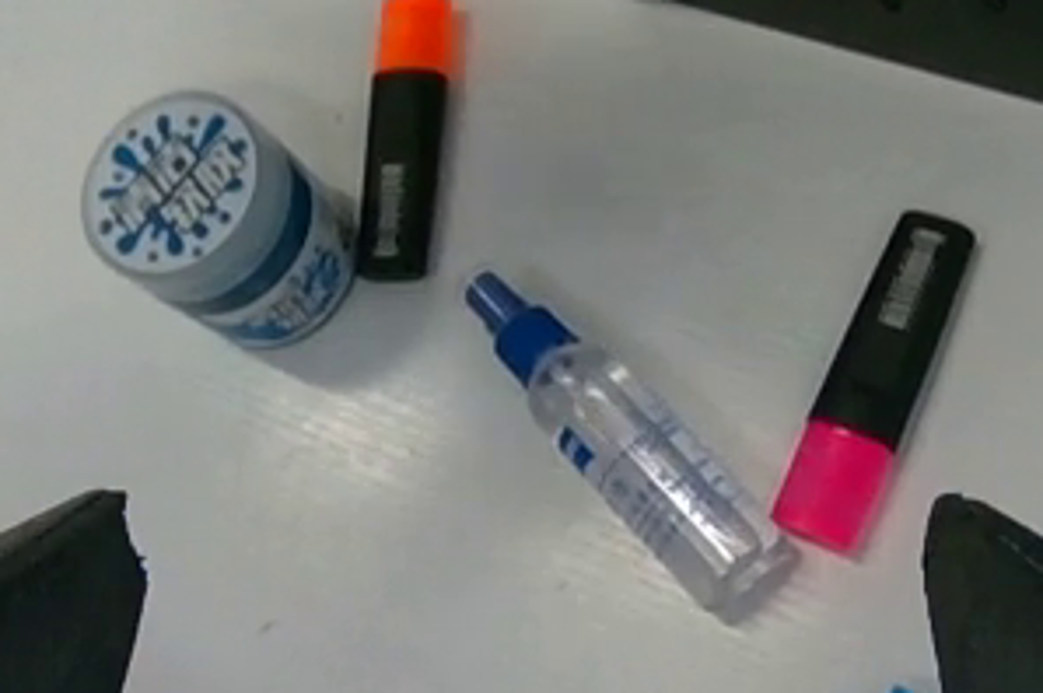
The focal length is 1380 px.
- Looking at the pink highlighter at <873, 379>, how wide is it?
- 0.026m.
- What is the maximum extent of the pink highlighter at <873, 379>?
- 0.105m.
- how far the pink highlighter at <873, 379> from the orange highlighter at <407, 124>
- 0.181m.
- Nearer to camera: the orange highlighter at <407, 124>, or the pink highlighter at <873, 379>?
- The pink highlighter.
